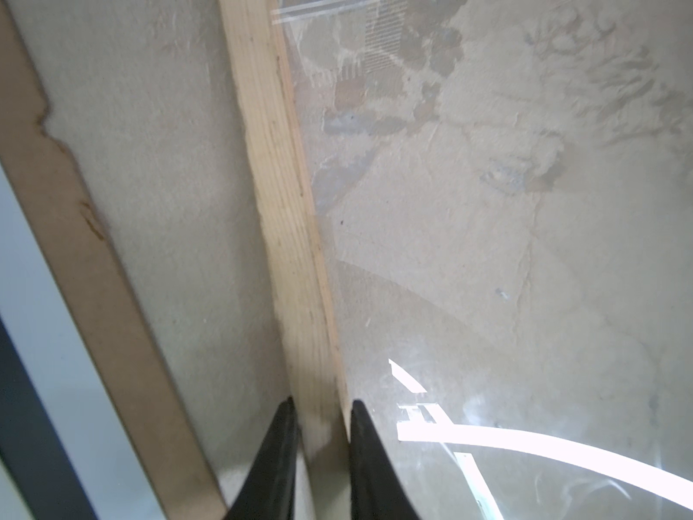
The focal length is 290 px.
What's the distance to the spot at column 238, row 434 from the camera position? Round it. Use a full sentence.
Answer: From the viewpoint of this photo, the spot at column 238, row 434 is 10 cm away.
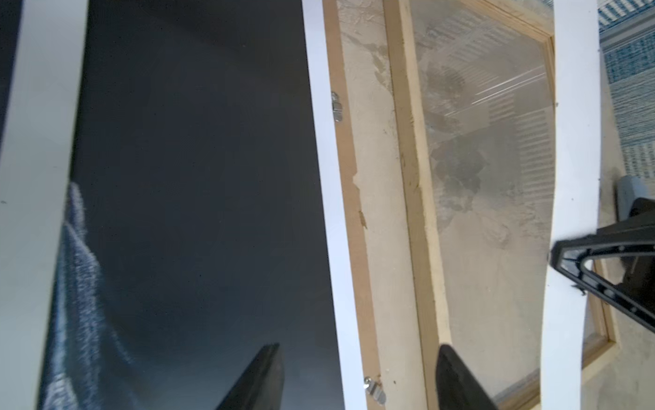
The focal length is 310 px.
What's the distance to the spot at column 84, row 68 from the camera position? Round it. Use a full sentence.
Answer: From the viewpoint of this photo, the spot at column 84, row 68 is 17 cm away.
